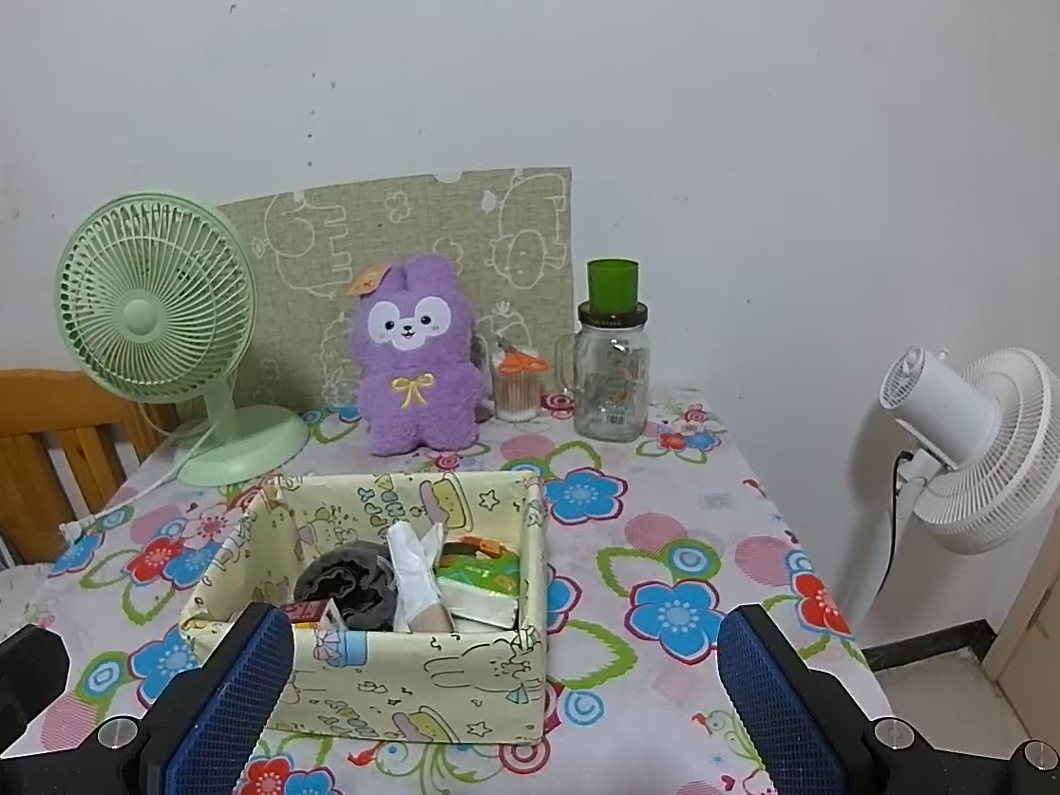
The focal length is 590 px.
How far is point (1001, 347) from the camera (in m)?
0.69
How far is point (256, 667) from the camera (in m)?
0.09
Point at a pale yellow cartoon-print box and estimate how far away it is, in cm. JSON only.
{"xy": [363, 686], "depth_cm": 28.0}
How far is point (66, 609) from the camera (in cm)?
41.0
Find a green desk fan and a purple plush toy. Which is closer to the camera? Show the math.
Green desk fan: pixel (157, 282), depth ≈ 44.4 cm
Purple plush toy: pixel (410, 338), depth ≈ 60.4 cm
Compare the depths: 44.4 < 60.4
Closer to the camera: green desk fan
